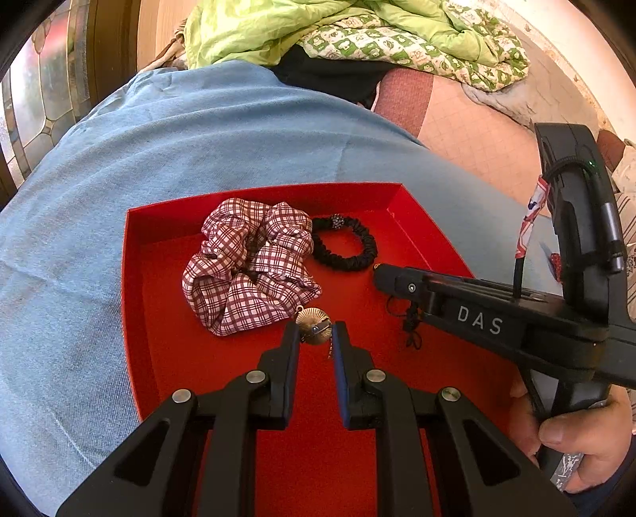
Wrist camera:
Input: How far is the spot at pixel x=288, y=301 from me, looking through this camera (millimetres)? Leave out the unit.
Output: 126
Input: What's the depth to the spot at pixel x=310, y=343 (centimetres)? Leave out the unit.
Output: 12.2
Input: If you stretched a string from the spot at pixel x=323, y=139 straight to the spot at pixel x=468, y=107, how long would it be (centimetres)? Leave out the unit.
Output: 40.1
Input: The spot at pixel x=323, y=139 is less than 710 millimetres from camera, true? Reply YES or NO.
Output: YES
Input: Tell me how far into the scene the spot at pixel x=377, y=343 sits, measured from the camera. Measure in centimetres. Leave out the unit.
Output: 15.3
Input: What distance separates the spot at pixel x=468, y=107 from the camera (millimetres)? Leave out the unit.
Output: 390
